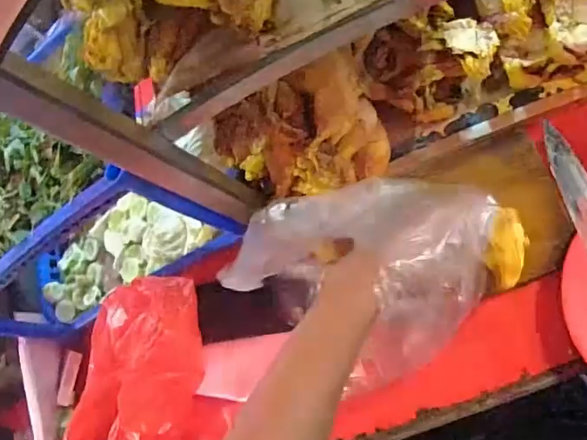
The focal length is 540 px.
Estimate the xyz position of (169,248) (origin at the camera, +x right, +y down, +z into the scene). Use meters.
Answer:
(-0.169, 0.033, 0.710)

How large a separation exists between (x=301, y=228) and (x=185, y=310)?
0.17 metres

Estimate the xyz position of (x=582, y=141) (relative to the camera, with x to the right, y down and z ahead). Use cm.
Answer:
(32.0, -10.0, 54.3)

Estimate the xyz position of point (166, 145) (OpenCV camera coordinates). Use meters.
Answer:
(-0.113, -0.067, 0.458)

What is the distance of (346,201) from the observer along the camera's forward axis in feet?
1.64

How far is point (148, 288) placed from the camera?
1.973ft

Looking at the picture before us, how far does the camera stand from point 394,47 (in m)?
0.57

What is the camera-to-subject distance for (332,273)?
42.9cm

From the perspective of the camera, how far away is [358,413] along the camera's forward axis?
0.55 metres

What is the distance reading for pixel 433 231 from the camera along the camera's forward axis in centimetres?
43.9

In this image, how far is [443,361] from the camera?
51.5 cm

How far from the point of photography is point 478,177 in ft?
1.82

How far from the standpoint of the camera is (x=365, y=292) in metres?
0.41
